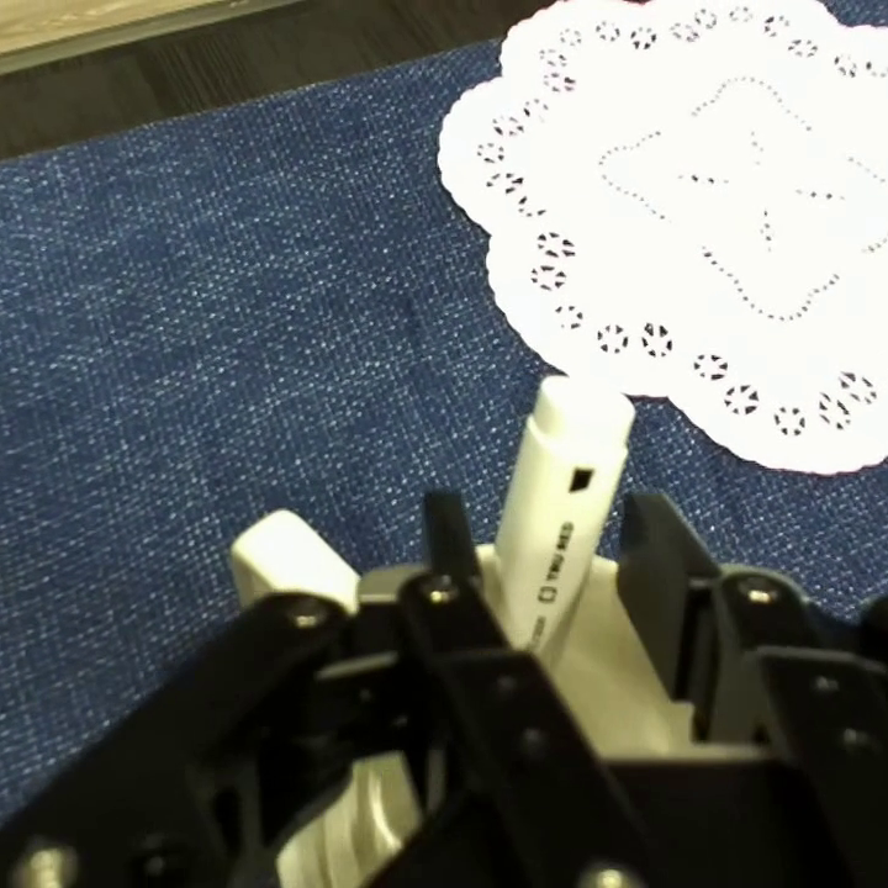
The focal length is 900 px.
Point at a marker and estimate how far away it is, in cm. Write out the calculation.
Position in the image: (583, 415)
Endpoints: (504, 501), (602, 528)
Size in the image = √((602 - 504)² + (528 - 501)²) = 102 px
Actual size ≈ 1.8 cm
Depth = focal length × actual size / size in the image = 900 × 1.8 / 102 = 15.9 cm
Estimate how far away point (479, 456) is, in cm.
29.8
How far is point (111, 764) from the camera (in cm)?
9.2
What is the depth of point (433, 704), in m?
0.105
